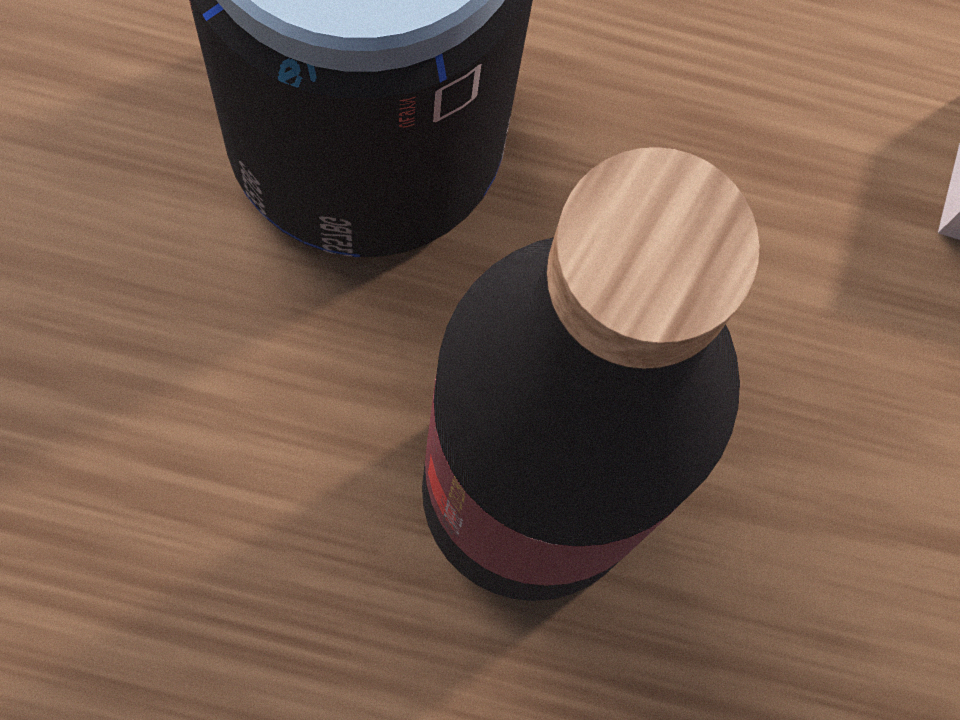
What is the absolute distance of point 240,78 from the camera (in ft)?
1.310

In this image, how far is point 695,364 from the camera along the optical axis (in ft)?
0.987

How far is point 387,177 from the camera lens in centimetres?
43.6

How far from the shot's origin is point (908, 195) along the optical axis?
0.519m

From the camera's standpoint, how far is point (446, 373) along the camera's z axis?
0.353 m

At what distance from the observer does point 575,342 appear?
287 mm

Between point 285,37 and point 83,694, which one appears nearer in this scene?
point 285,37

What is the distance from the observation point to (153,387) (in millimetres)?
495

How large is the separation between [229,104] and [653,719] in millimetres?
194

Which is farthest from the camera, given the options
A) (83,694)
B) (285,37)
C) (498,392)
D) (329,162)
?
(83,694)

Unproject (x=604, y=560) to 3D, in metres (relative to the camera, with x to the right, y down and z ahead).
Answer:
(0.028, 0.045, 0.412)

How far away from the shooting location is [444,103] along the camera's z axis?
40.0cm

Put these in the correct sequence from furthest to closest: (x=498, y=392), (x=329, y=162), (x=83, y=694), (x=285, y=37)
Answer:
(x=83, y=694) → (x=329, y=162) → (x=285, y=37) → (x=498, y=392)

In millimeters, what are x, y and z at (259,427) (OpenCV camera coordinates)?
(-60, 18, 494)

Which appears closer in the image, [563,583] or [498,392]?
[498,392]

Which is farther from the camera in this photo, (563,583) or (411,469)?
(411,469)

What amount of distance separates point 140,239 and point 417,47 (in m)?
0.159

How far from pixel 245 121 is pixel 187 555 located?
12.4cm

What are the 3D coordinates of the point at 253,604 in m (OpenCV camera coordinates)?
(-0.060, 0.065, 0.483)

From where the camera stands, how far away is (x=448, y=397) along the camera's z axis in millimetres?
352

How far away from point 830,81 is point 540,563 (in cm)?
19.3

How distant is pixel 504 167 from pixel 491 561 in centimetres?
13.1

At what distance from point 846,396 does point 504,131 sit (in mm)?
121
